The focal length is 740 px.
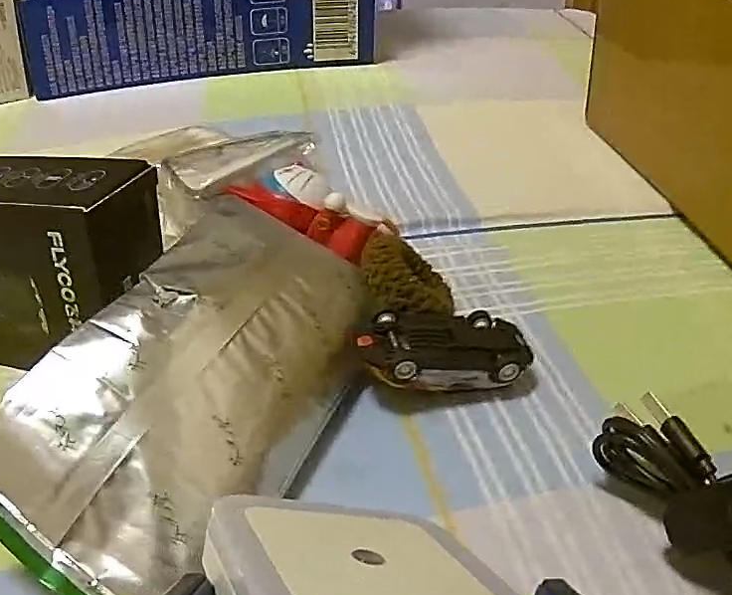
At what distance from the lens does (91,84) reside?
0.559 metres

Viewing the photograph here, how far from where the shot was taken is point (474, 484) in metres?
0.239

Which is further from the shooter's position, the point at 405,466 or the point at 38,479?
the point at 405,466

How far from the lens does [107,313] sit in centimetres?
21.8

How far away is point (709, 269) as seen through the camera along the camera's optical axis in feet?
1.167

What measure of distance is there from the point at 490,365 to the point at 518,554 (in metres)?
0.075

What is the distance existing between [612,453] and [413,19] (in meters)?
0.597

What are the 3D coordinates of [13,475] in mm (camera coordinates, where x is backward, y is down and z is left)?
(-185, 46, 98)

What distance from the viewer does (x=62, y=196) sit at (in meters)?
0.247

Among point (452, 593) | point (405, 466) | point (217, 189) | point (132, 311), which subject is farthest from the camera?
point (217, 189)

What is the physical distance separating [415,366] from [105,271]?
11.5 cm

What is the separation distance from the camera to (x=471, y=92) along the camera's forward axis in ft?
1.788

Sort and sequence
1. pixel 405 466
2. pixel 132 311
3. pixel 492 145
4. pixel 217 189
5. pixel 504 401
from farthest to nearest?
pixel 492 145 > pixel 217 189 > pixel 504 401 > pixel 405 466 > pixel 132 311

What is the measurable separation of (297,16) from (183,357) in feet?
1.394

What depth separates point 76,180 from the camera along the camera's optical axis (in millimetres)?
259

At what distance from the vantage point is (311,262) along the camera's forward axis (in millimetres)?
278

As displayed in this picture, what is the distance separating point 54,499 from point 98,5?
18.14 inches

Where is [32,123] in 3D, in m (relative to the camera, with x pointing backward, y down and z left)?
(-0.517, -0.139, 0.251)

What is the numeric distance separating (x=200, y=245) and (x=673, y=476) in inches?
6.78

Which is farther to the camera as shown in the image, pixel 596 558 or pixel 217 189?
pixel 217 189

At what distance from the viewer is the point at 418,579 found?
144 millimetres

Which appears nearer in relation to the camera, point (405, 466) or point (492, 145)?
point (405, 466)

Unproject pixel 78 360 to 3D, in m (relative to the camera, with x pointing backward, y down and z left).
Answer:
(-0.205, 0.016, 0.084)
